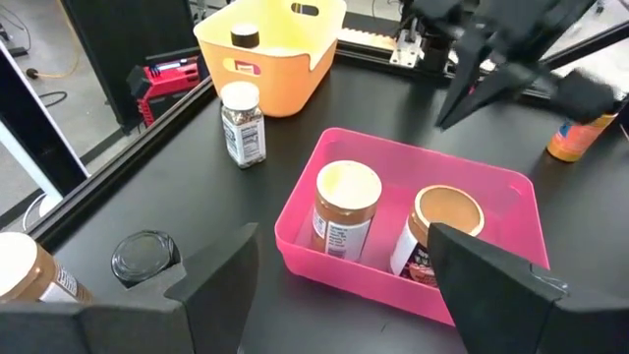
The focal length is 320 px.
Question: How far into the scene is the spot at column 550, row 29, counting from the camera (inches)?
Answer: 9.0 in

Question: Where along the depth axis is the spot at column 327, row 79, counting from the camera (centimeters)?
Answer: 63.0 cm

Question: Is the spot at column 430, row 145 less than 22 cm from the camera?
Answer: no

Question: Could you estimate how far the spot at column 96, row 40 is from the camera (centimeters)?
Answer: 141.0 cm

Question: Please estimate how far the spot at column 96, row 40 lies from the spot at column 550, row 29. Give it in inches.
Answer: 68.2 in

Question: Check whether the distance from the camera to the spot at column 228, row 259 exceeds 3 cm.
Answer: yes

